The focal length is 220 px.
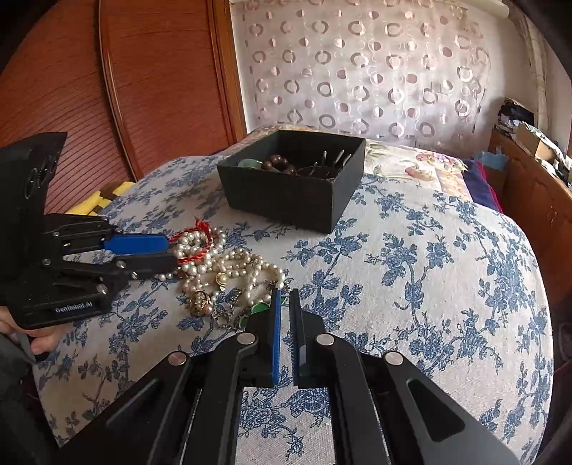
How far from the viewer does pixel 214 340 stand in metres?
0.14

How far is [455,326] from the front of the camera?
4.67 inches

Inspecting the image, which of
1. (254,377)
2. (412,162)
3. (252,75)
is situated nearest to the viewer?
(254,377)

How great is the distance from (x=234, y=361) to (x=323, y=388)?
7.5 centimetres

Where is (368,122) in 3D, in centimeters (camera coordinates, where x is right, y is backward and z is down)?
(76.1, -168.9, -108.2)

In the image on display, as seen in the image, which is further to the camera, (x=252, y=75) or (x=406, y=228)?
(x=252, y=75)

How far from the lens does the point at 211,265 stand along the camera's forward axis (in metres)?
0.18

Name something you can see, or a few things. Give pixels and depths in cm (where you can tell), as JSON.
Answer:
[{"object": "pale green bangle", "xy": [250, 164]}, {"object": "wooden wall panel", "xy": [143, 89], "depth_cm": 64.7}, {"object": "floral quilt", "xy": [411, 165], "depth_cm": 92.4}, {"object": "box", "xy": [293, 193], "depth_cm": 18.9}]

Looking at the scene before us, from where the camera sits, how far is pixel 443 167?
0.90 m

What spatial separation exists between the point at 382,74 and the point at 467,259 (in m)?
1.95

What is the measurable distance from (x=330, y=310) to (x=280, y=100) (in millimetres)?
2257

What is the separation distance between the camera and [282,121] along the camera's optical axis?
6.630ft

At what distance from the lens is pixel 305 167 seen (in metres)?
0.29

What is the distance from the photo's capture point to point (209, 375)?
59mm

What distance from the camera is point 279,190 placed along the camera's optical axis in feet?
0.64

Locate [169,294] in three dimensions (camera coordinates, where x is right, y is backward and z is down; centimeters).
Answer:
(-10.1, -17.0, 4.7)

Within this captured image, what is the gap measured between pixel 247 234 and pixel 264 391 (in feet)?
0.48

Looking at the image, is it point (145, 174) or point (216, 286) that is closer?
point (216, 286)
